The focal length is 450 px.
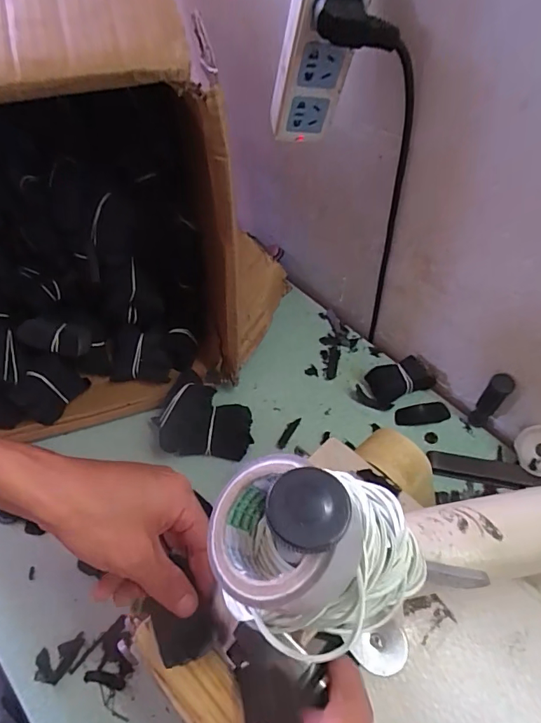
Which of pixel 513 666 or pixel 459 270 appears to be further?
pixel 459 270

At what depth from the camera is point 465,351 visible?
1.663ft

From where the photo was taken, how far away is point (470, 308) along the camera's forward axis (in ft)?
1.530

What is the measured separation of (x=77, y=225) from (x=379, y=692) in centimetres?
52.6

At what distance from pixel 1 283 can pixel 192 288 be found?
8.84 inches

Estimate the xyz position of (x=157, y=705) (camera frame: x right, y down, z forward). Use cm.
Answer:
(-9.9, 30.4, 36.9)

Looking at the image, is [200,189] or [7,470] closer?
[7,470]

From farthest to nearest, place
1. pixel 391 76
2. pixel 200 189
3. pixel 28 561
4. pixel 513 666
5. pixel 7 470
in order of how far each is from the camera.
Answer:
pixel 200 189 → pixel 28 561 → pixel 391 76 → pixel 513 666 → pixel 7 470

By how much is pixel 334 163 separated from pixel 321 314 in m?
0.209

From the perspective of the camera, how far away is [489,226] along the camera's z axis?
0.402 m

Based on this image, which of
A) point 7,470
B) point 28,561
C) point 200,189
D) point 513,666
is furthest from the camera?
point 200,189

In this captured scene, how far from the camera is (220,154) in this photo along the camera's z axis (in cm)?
33.0

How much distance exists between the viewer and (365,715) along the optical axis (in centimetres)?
19.8

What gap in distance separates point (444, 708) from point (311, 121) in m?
0.466

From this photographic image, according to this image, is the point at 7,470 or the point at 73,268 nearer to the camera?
the point at 7,470

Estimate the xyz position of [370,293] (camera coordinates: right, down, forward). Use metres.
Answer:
(0.126, -0.082, 0.578)

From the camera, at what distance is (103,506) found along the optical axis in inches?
9.84

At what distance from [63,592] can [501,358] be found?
0.507 m

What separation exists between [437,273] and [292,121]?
0.201 metres

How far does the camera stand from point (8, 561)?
1.469 ft

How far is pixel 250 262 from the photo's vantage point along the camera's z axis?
0.548 m

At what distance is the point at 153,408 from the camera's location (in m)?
0.545

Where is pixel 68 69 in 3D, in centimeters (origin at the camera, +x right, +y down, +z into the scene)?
(-11.2, -16.0, 26.7)
